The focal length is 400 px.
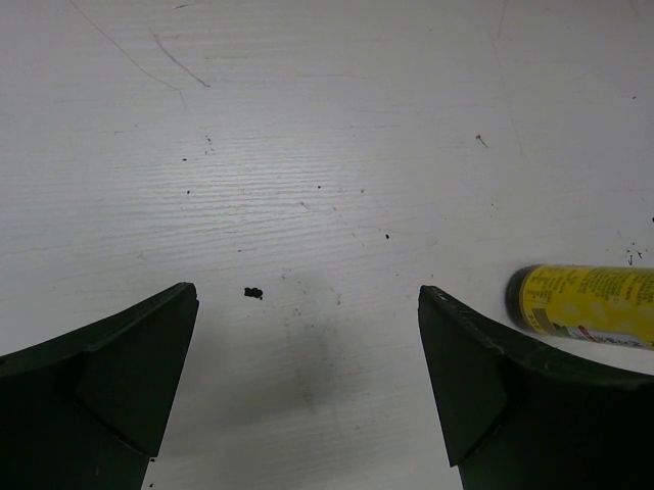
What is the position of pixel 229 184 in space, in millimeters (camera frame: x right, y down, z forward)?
(-50, -36, 224)

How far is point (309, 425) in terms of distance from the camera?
22.6 centimetres

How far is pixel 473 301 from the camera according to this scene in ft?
0.83

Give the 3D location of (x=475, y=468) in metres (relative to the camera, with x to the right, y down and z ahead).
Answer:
(0.038, 0.053, 0.096)

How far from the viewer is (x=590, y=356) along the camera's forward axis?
26.9 cm

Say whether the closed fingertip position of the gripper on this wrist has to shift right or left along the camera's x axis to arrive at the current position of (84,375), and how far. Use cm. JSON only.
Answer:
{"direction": "left", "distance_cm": 4.2}

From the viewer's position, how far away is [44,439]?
2.72 inches

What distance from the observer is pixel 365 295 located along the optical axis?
23.7 cm

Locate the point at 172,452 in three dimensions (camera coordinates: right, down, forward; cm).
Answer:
(-7.7, 10.8, 21.0)

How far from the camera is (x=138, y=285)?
0.21m

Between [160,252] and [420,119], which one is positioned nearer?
[160,252]

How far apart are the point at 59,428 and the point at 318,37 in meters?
0.24

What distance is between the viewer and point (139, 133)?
0.21m

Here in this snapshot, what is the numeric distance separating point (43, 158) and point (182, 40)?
0.10 m

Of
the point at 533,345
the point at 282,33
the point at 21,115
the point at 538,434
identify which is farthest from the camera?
the point at 282,33

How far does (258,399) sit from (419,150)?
0.18 m

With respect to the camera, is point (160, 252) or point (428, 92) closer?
point (160, 252)

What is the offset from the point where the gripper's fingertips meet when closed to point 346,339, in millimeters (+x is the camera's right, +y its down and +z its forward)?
(21, 36, 84)

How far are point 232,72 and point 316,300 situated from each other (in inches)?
5.46

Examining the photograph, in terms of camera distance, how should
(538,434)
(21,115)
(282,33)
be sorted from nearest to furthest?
(538,434) < (21,115) < (282,33)

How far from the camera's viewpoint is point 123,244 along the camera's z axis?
0.21 metres

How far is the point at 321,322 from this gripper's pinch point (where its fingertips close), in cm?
8.5

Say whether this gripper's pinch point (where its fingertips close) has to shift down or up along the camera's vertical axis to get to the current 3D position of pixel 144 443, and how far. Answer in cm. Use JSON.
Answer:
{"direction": "down", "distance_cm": 3.6}

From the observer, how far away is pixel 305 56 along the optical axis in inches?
9.36

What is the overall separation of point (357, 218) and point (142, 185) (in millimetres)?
121

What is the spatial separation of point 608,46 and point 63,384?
0.38m
